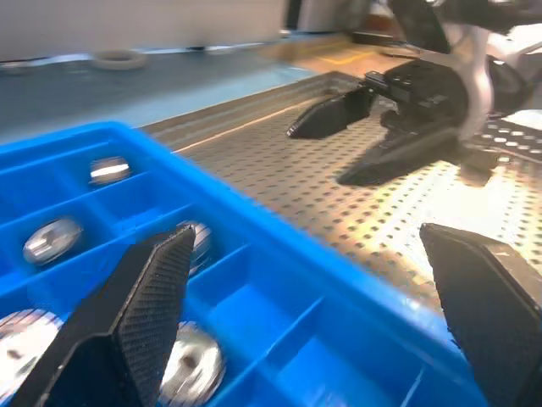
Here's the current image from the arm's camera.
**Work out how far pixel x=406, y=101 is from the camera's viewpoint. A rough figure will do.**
About 22 centimeters.

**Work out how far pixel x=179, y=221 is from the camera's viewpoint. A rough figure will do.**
About 23 centimeters.

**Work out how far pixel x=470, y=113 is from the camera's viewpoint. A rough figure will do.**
About 20 centimeters.

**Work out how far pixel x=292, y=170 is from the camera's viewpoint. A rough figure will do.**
About 36 centimeters.

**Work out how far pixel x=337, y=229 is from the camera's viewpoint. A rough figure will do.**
About 29 centimeters.

